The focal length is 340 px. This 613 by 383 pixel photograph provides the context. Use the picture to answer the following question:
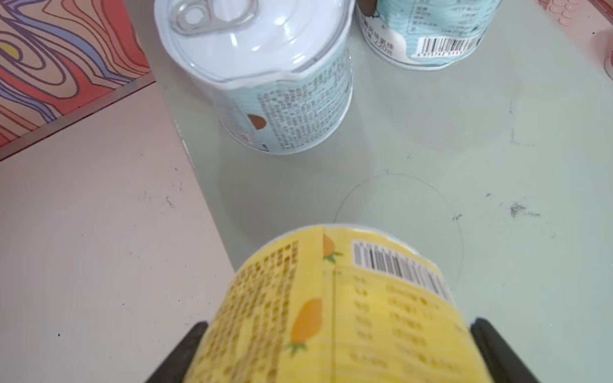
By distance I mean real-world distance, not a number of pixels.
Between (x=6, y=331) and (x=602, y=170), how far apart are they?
716mm

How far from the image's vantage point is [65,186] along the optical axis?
58.1cm

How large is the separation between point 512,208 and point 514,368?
9.7 cm

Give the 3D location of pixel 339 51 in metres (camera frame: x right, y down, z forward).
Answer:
(0.012, -0.049, 0.118)

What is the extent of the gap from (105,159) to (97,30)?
0.192m

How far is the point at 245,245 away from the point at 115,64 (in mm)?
570

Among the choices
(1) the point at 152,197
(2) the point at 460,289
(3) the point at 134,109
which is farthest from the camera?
(3) the point at 134,109

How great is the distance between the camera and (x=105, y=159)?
0.584m

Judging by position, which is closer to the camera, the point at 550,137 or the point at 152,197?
the point at 550,137

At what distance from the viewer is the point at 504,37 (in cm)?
17.1

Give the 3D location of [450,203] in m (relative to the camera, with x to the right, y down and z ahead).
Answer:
(0.070, 0.005, 0.157)

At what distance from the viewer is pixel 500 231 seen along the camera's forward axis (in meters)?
0.152

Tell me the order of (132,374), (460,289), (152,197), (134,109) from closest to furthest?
(460,289) → (132,374) → (152,197) → (134,109)

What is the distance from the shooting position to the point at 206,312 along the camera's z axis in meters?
0.507

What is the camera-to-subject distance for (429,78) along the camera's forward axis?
172mm

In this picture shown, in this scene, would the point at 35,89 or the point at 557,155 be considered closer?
the point at 557,155

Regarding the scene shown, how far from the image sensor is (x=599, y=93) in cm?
15.8

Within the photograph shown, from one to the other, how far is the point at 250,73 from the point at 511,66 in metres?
0.142

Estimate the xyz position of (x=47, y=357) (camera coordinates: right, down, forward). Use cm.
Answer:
(-35.8, 21.2, 52.4)

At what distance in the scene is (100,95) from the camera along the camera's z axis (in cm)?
62.9

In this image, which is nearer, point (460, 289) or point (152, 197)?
point (460, 289)

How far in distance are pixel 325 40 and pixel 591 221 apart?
0.472ft

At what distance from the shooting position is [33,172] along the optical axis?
59.4cm
